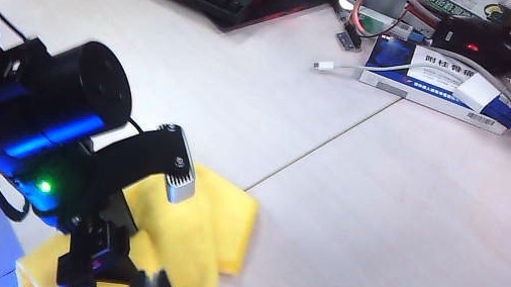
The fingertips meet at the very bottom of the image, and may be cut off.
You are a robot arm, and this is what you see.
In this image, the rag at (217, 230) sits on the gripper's right.
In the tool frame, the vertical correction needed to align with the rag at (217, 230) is 266 millimetres down.
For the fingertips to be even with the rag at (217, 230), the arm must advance 255 millimetres.
